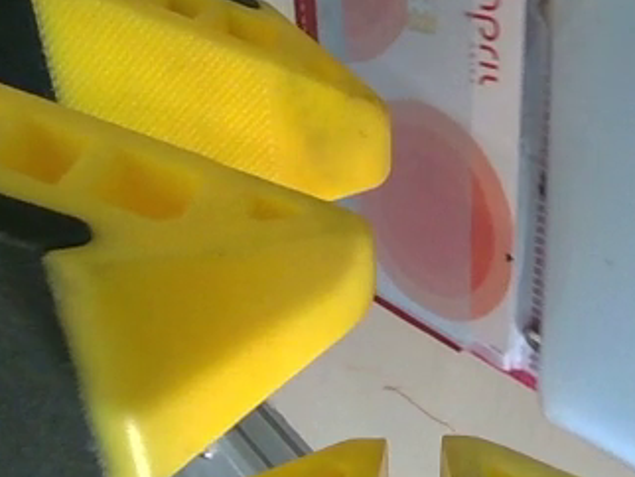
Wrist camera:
what depth is pixel 456,209 at
Roughly is fine. Say it as you would aloud.
=> seventeen centimetres
So how far away from us is pixel 407,436 in this picture? Roughly is fine. Say it as you would aloud.
=> twenty-three centimetres
Say how much deeper pixel 330,383 sits than pixel 566,369. Roughly is fine. Say it as you would aloud.
=> twelve centimetres
